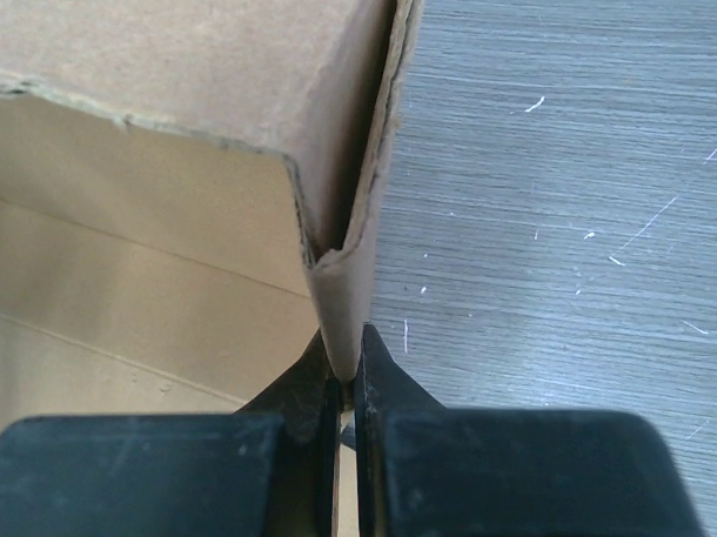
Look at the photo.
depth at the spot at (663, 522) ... 3.0 centimetres
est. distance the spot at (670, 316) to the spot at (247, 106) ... 23.0 centimetres
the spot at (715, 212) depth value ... 22.6 centimetres
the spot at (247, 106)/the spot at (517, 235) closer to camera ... The spot at (247, 106)
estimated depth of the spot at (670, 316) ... 22.3 centimetres
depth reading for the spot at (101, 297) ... 24.4 centimetres
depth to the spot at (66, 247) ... 24.7 centimetres
